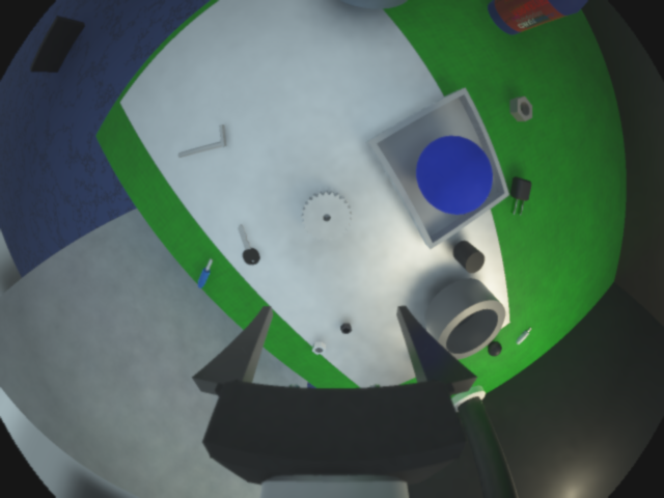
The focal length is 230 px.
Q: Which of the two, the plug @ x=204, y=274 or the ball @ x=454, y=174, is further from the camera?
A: the plug
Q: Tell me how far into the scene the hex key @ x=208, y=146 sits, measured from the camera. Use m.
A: roughly 0.181 metres
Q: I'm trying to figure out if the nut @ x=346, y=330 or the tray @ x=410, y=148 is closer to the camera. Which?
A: the tray
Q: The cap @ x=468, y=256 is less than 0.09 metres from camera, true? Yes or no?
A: no
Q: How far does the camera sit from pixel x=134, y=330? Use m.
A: roughly 0.364 metres
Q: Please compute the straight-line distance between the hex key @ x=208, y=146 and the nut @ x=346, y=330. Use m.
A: roughly 0.259 metres
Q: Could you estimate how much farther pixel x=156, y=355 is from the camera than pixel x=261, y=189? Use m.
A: roughly 0.178 metres
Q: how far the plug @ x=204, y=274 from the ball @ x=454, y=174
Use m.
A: roughly 0.261 metres
